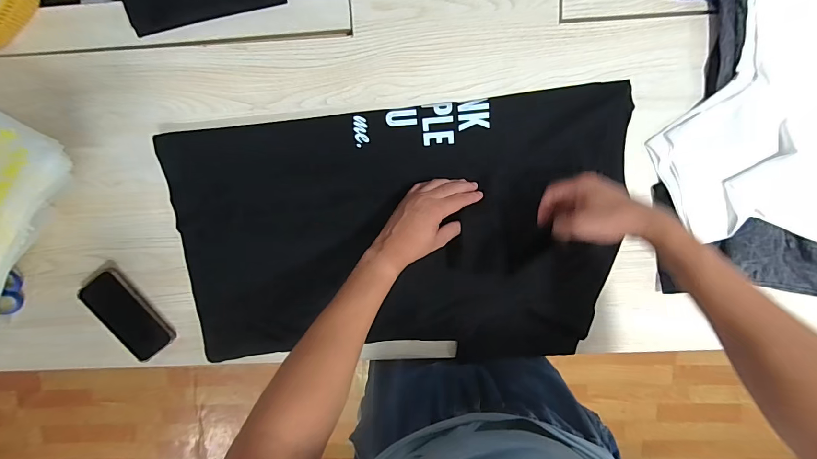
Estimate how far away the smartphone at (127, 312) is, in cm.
63.7
